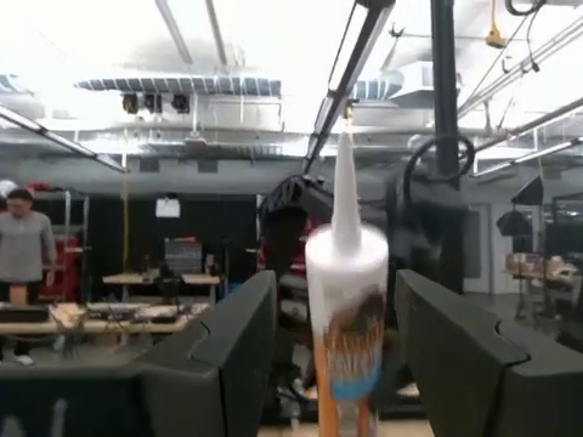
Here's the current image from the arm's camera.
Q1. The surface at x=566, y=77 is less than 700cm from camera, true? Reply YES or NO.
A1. YES

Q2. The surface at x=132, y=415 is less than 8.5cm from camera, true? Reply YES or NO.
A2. YES

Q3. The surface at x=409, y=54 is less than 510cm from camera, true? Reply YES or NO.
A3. YES

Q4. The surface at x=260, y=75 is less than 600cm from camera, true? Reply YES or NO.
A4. YES

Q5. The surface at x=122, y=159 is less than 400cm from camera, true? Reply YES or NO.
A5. NO

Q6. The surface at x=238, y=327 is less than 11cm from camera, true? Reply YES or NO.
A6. YES

